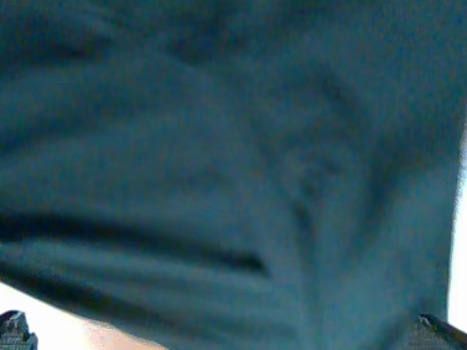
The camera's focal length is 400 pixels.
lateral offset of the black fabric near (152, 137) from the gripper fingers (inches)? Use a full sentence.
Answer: The left-right offset of the black fabric near (152, 137) with respect to the end effector is 1.5 in to the left.
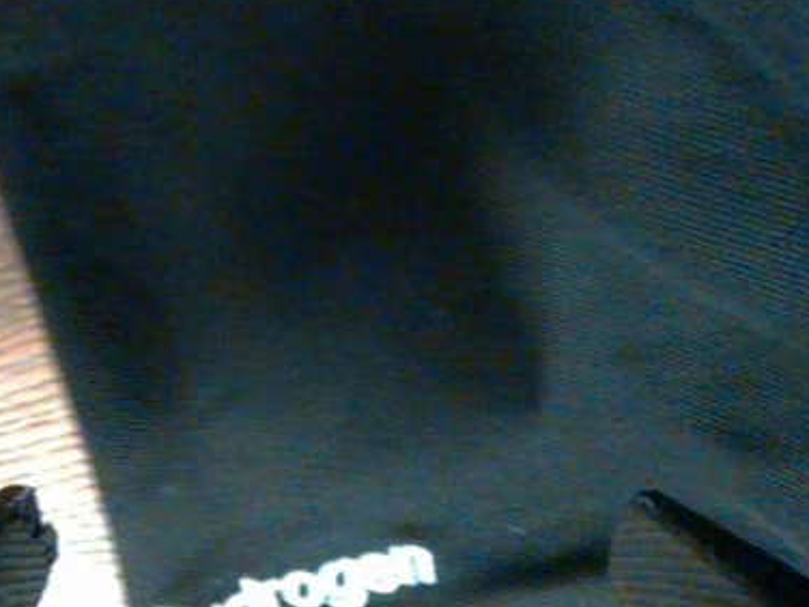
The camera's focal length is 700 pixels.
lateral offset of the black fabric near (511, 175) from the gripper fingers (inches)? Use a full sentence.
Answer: The left-right offset of the black fabric near (511, 175) with respect to the end effector is 1.1 in to the right.
